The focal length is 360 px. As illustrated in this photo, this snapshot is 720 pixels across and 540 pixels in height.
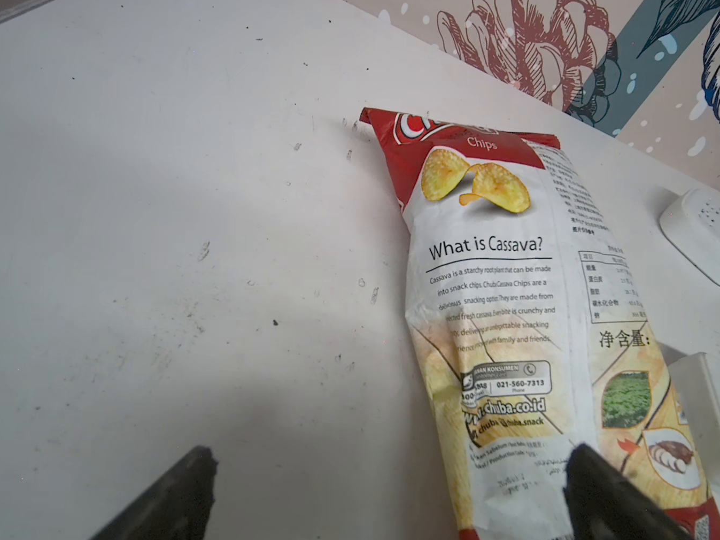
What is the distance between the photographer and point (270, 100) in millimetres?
291

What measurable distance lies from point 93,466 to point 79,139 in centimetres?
17.2

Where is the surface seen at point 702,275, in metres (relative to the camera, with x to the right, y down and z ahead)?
(0.355, 0.006, 0.346)

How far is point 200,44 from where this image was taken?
0.30m

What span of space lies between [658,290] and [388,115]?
29.1 centimetres

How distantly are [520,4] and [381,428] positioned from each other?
1.606 feet

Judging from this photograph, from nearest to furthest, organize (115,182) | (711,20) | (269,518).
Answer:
1. (269,518)
2. (115,182)
3. (711,20)

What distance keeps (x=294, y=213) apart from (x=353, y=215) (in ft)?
0.13

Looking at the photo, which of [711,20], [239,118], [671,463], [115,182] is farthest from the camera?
[711,20]

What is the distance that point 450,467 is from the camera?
0.15 m

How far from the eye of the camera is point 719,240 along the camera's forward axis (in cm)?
33.0

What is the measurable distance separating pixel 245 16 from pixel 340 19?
0.363 feet

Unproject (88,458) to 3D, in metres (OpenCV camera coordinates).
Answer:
(-0.103, 0.067, 0.149)

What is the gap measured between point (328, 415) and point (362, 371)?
27 mm

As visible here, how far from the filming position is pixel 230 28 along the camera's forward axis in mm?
328

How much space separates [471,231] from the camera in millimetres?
185

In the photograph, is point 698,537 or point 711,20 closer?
point 698,537

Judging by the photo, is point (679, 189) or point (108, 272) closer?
point (108, 272)

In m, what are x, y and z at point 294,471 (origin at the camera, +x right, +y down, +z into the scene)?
(-0.028, 0.082, 0.164)

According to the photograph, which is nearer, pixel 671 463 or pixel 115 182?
pixel 671 463

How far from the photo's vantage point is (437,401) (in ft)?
0.57

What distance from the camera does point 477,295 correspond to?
180mm

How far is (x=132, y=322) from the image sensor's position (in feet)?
0.59
